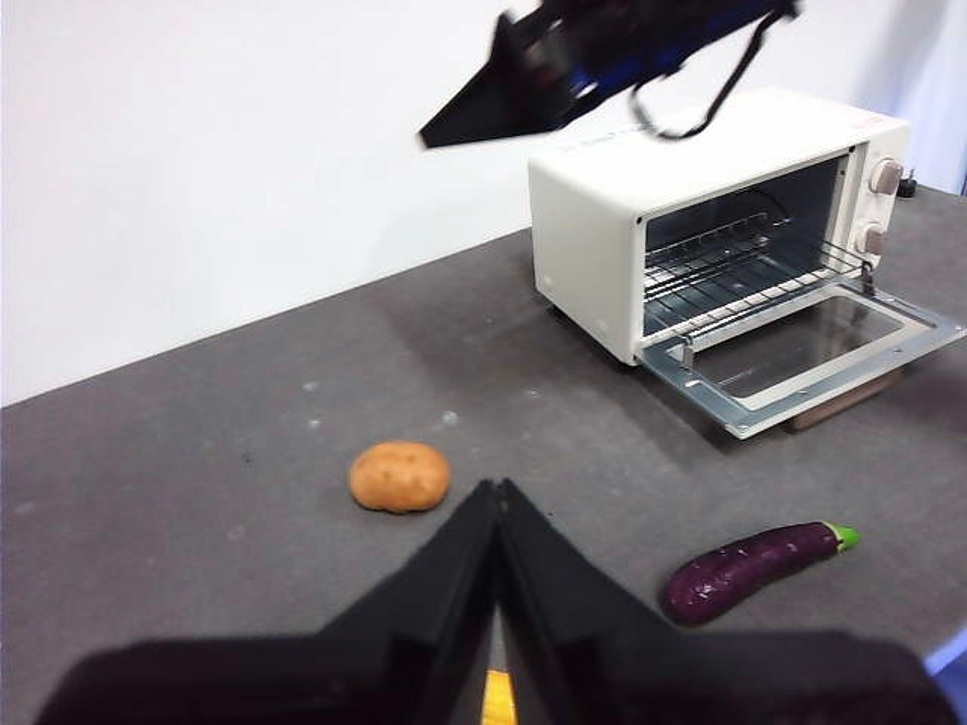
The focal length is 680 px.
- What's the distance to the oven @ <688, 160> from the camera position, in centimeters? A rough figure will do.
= 69
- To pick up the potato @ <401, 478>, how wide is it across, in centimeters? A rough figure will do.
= 7
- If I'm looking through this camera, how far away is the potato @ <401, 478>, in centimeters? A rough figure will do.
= 60
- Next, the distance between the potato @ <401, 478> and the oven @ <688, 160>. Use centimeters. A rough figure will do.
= 42
